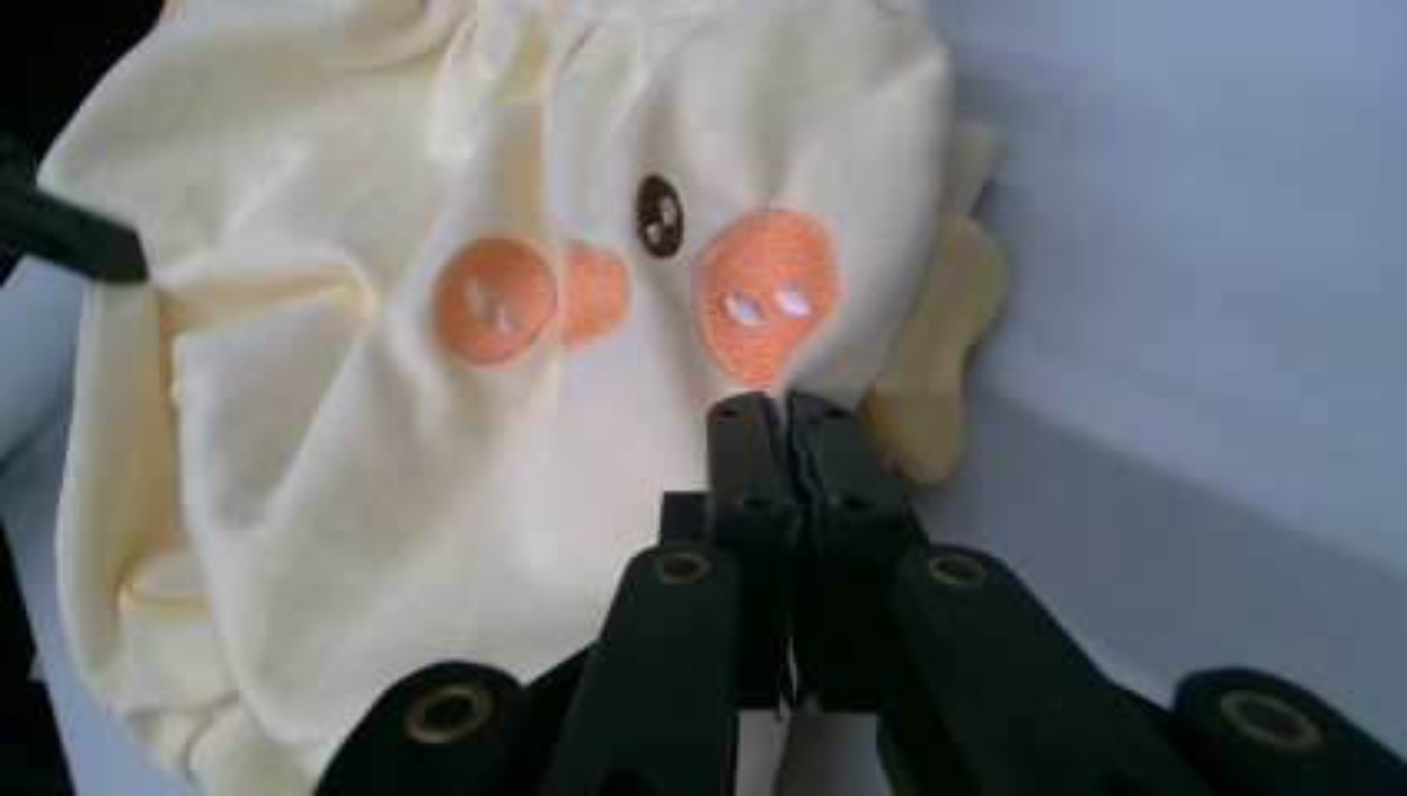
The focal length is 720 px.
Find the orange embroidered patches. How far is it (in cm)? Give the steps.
Location: (764, 296)
Opposite edges: (711, 350), (814, 221)
Apparent span = sqrt((814 - 711)**2 + (350 - 221)**2) = 165 px
Physical span ~ 2.9 cm
Distance from the camera = focal length * physical span / apparent span = 720 * 2.9 / 165 = 12.7 cm
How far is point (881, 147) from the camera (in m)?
0.113
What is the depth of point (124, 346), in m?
0.224
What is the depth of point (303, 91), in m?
0.228
